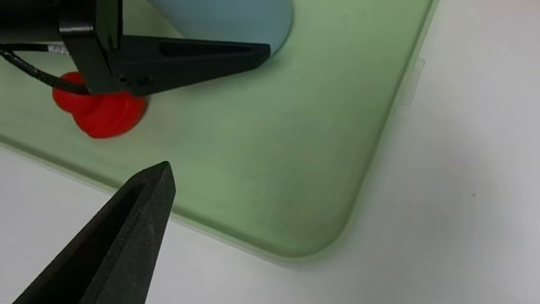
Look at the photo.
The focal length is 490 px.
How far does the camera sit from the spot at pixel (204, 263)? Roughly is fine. It's 30 centimeters away.
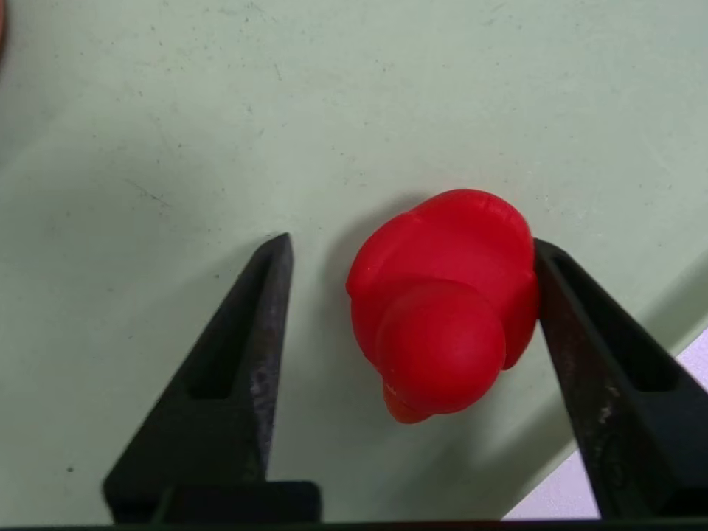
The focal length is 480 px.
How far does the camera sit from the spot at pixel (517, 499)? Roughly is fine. It's 12 centimeters away.
